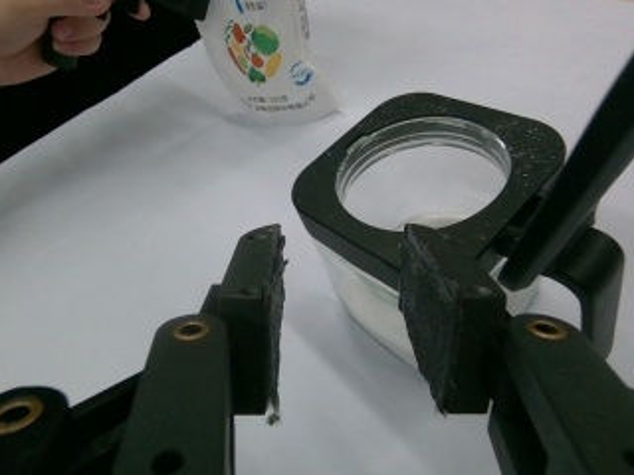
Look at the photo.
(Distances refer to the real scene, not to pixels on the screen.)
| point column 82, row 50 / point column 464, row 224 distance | 32.7 cm |
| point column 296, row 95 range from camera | 30.8 cm |
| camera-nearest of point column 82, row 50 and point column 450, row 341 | point column 450, row 341 |
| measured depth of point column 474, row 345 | 7.5 cm |
